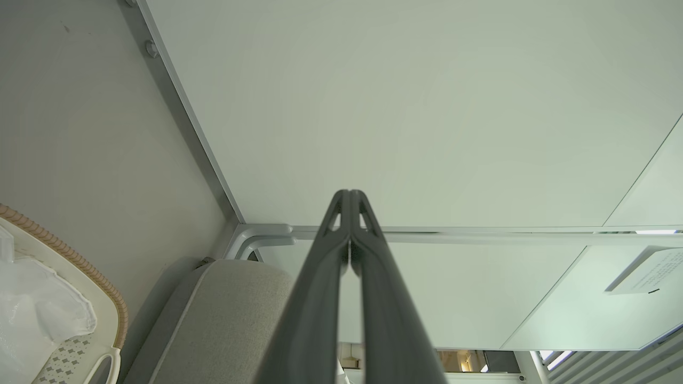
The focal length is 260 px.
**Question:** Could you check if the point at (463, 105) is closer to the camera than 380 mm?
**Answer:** No

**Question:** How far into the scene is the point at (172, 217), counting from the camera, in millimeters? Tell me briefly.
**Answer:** Roughly 666 mm.

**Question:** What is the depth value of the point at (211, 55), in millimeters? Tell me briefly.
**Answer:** 541 mm or so.

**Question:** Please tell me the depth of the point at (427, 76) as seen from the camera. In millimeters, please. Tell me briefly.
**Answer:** Estimated at 528 mm.

